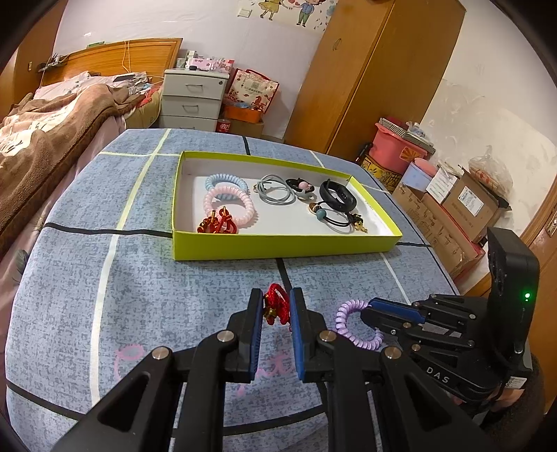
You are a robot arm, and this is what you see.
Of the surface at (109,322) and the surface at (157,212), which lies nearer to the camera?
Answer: surface at (109,322)
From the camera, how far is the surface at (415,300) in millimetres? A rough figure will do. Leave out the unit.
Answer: 224
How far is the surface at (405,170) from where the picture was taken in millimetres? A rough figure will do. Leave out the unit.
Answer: 1017
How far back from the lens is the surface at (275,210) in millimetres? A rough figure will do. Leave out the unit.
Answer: 254
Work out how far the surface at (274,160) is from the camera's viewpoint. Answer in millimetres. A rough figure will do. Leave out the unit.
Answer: 289
